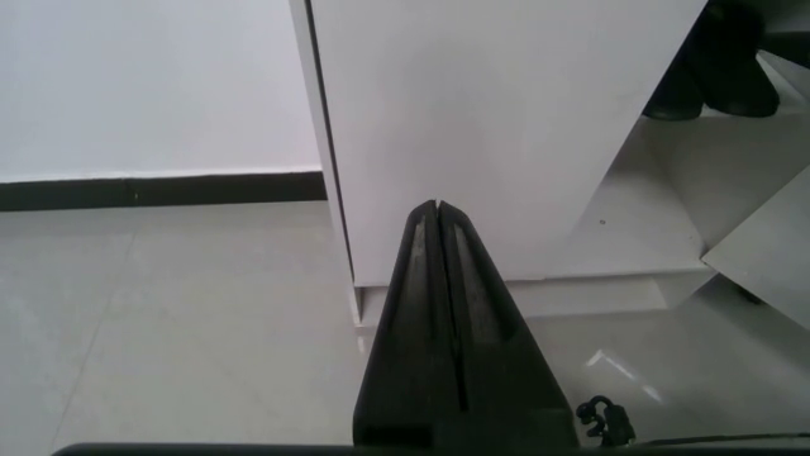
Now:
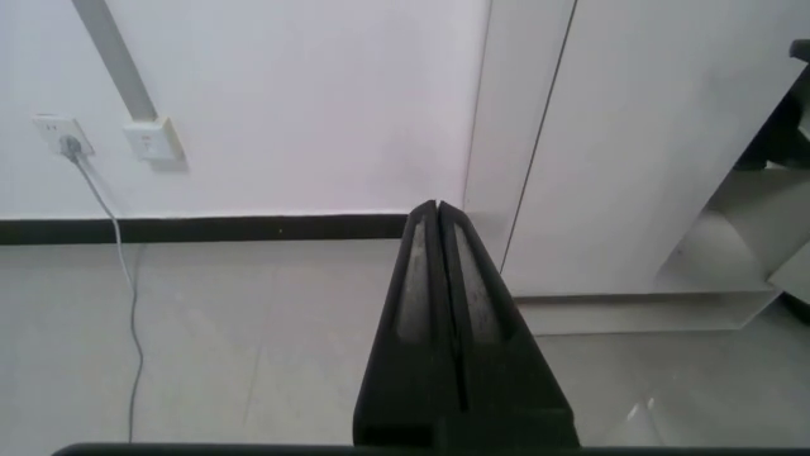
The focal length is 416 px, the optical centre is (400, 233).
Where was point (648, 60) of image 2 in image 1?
out of view
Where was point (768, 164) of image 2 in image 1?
[705, 109]
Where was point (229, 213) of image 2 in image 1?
[61, 177]
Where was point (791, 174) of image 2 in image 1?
[737, 124]
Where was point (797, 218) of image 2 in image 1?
[743, 182]
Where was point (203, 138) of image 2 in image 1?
out of view
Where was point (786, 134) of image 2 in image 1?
[734, 66]
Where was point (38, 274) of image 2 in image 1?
out of view
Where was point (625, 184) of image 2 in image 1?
[475, 144]
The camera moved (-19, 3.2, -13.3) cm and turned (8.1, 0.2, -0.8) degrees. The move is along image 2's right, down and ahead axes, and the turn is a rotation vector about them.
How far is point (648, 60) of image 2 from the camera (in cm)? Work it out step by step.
Match in image 1: out of view, so can't triangulate
Depth by eye: about 35.0 cm
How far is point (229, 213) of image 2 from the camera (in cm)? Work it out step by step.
Match in image 1: (61, 177)
Lens distortion: small
Without the rotation = (61, 177) rotated by (-8.1, -0.2, 0.8) degrees = (62, 231)
Shift in x = 62 - 229 = -167 px
Pixels from centre = 62 - 400 = -338 px
Depth = (focal length * move right - pixels from centre * move ahead) / shift = (416 * (-19) - (-338) * (-13.3)) / (-167) = (-7904 - 4495.4) / (-167) = -12399.4 / (-167) = 74.2 cm
